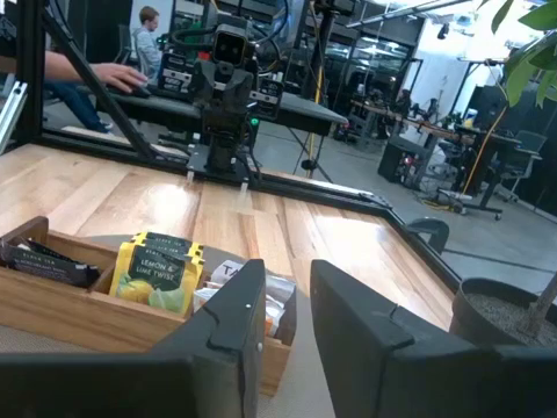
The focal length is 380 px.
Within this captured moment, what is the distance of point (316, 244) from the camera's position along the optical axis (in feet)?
1.971

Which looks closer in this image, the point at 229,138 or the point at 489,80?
the point at 229,138

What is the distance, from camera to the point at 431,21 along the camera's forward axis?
508.3cm

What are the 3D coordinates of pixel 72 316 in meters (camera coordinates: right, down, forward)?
(-0.157, 0.082, 0.276)

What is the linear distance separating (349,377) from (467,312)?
0.287 m

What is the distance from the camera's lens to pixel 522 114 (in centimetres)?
490.4

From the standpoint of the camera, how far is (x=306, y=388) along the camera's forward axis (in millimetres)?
317

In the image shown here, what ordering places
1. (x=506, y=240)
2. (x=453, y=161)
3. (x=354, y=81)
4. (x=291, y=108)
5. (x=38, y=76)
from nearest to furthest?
1. (x=38, y=76)
2. (x=291, y=108)
3. (x=506, y=240)
4. (x=453, y=161)
5. (x=354, y=81)

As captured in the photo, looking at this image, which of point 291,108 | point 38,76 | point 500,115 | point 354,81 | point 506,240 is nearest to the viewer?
point 38,76

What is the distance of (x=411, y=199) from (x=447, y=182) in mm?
741

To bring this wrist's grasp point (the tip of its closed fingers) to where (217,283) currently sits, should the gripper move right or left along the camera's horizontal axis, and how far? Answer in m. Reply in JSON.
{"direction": "left", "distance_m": 0.051}

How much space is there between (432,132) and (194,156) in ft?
15.343

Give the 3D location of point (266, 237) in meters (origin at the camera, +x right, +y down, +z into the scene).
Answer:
(-0.020, 0.043, 0.574)

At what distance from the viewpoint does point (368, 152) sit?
562.7cm

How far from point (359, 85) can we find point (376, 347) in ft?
18.280

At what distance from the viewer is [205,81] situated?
521 mm

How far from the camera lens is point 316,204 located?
779 millimetres

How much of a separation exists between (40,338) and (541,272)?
3964 mm

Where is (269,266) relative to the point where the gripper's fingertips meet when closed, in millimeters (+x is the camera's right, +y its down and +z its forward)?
(-16, 56, 384)

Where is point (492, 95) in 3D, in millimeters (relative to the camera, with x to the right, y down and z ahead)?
(2560, -1357, 4656)

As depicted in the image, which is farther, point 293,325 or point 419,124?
point 419,124

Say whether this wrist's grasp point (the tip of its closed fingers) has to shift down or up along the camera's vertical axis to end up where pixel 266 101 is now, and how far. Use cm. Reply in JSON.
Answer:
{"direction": "up", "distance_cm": 19.7}

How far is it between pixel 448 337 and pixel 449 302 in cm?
52.8

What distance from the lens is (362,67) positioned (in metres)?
5.182

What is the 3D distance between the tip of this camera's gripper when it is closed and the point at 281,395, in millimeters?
234

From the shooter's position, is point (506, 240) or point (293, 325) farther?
point (506, 240)

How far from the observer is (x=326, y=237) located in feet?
2.091
